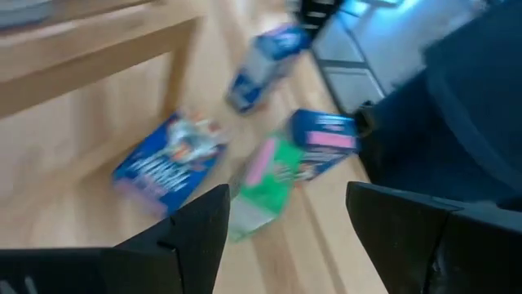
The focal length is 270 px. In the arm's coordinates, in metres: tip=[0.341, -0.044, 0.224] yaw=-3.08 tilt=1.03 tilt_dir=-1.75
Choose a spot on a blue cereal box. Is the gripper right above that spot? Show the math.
Blue cereal box: at (278, 46)
Where the gripper would land: (198, 284)
Gap right in the picture ≈ 0.035 m
Gap up in the picture ≈ 0.231 m
Picture right, in the arm's axes = (cos(yaw), sin(yaw)) = (cos(-3.08), sin(-3.08)) = (-0.998, -0.062)
Picture up, in the arm's axes = (-sin(yaw), cos(yaw)) = (0.062, -0.998)
Move = gap right · picture right + gap up · picture up = 0.035 · (-0.998, -0.062) + 0.231 · (0.062, -0.998) = (-0.021, -0.233) m
New position = tip + move = (0.341, -0.044) + (-0.021, -0.233) = (0.320, -0.277) m
Length of the move = √((-0.021)² + (-0.233)²) = 0.234 m
Lined up (within 0.02 m)? 0.234 ≥ 0.02, so no
